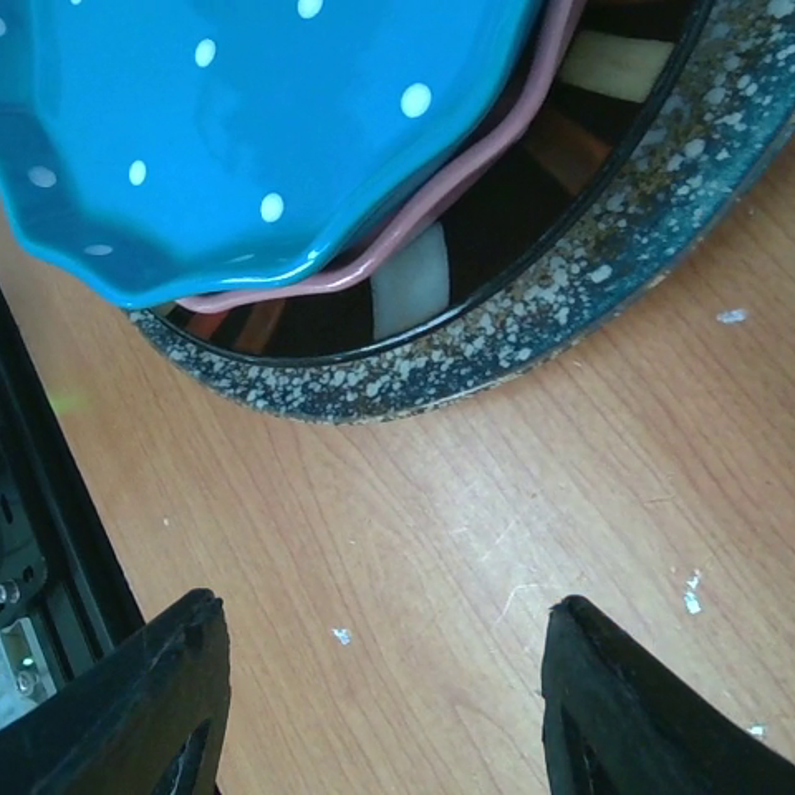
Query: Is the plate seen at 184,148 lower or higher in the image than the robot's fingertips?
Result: higher
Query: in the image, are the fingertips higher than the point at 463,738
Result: yes
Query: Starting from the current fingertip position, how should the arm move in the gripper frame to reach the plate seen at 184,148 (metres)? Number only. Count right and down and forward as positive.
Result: -0.056, -0.051, 0.114
